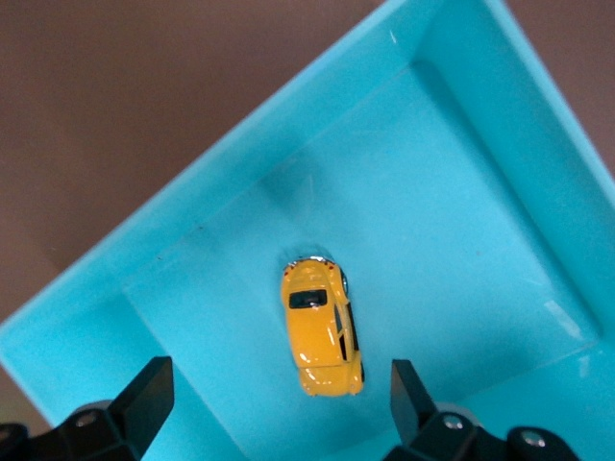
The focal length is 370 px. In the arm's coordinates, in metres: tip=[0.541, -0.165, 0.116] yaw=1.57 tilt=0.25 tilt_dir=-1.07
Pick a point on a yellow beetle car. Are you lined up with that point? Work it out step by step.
Yellow beetle car: pixel (322, 327)
Where the gripper would land: (316, 299)
Offset right in the picture ~ 0.004 m
Offset up in the picture ~ -0.019 m
Picture right, in the arm's axes = (cos(yaw), sin(yaw)) = (cos(1.57), sin(1.57)) = (0.001, 1.000)
Picture up, in the arm's axes = (-sin(yaw), cos(yaw)) = (-1.000, 0.001)
Move = offset right * picture right + offset up * picture up = 0.004 * (0.001, 1.000) + (-0.019) * (-1.000, 0.001) = (0.019, 0.004) m
Target = tip + move = (0.541, -0.165) + (0.019, 0.004) = (0.560, -0.161) m
Distance to move = sqrt(0.019**2 + 0.004**2) = 0.019 m
Lined up (within 0.02 m)? 0.019 < 0.02, so yes
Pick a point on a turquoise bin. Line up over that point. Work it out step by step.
Turquoise bin: pixel (500, 239)
Where the gripper would land: (316, 299)
Offset right in the picture ~ 0.115 m
Offset up in the picture ~ 0.033 m
Picture right, in the arm's axes = (cos(yaw), sin(yaw)) = (cos(1.57), sin(1.57)) = (0.001, 1.000)
Picture up, in the arm's axes = (-sin(yaw), cos(yaw)) = (-1.000, 0.001)
Move = offset right * picture right + offset up * picture up = 0.115 * (0.001, 1.000) + 0.033 * (-1.000, 0.001) = (-0.033, 0.115) m
Target = tip + move = (0.541, -0.165) + (-0.033, 0.115) = (0.508, -0.050) m
Distance to move = sqrt((-0.033)**2 + 0.115**2) = 0.120 m
Lined up before moving (within 0.02 m)? 0.120 >= 0.02, so no
